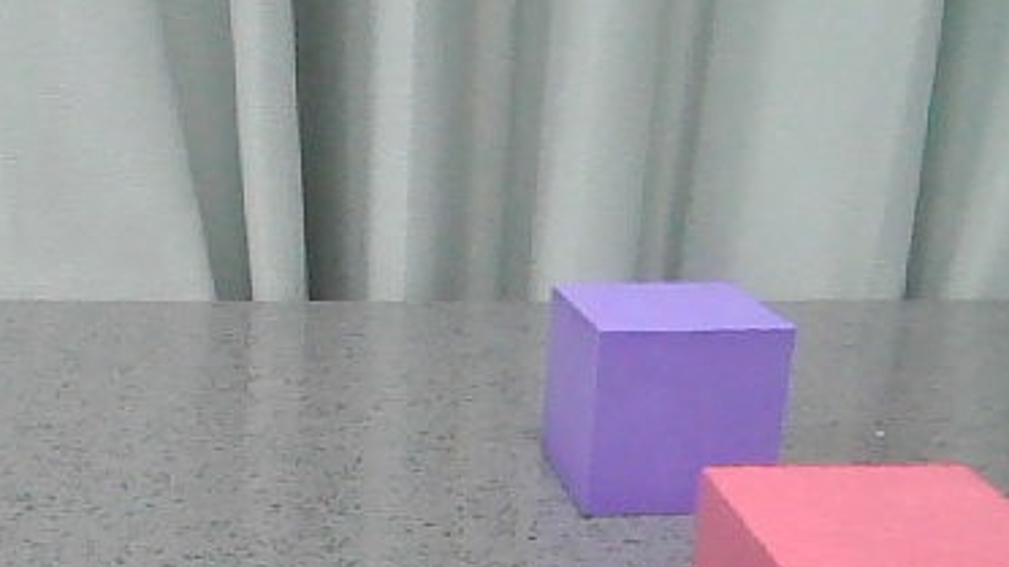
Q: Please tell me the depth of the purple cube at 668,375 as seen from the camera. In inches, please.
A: 15.6
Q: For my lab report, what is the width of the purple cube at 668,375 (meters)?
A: 0.079
